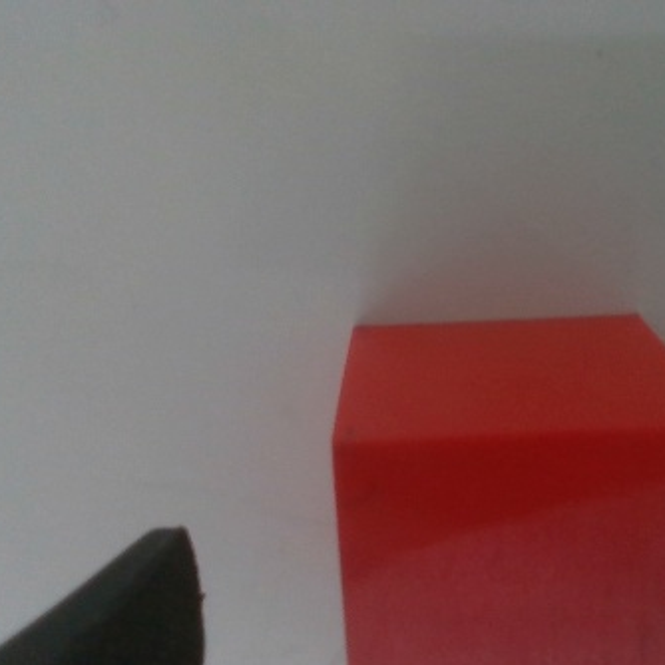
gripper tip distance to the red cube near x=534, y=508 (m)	0.014
